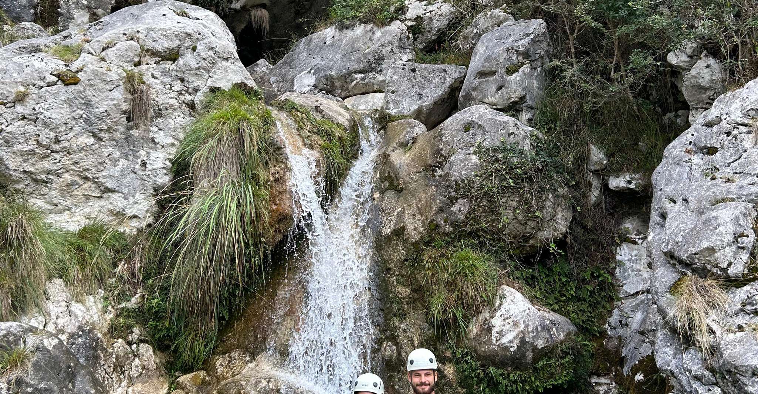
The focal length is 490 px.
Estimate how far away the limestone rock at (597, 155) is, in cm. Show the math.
Opposite edges: (593, 144), (593, 171)
Actual size: about 33.2 cm
Size in the image = 171 - 144 = 27 px
Distance = focal length * actual size / size in the image = 490 * 33.2 / 27 = 602.5 cm
